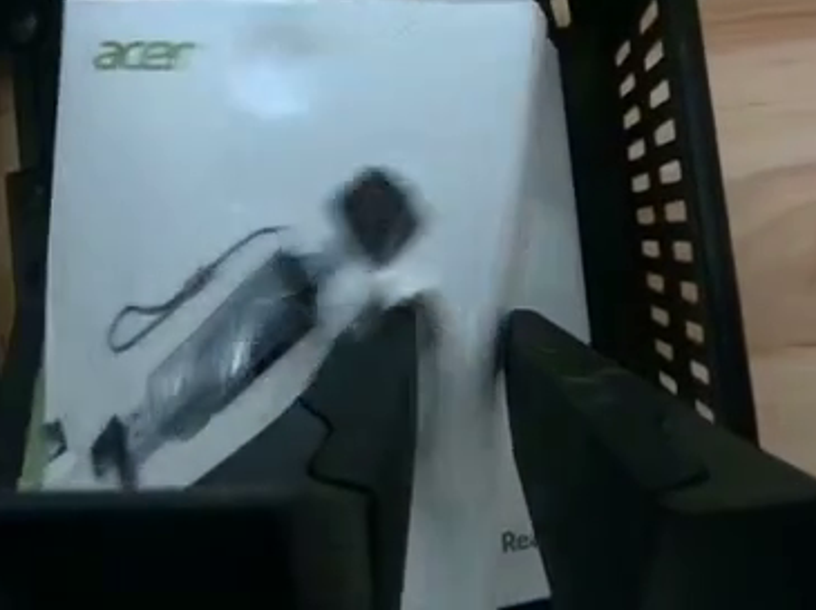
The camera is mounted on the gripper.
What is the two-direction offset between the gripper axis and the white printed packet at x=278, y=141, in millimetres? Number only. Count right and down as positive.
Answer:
(-27, -29)
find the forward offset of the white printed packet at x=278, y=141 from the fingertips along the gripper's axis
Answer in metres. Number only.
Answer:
0.007
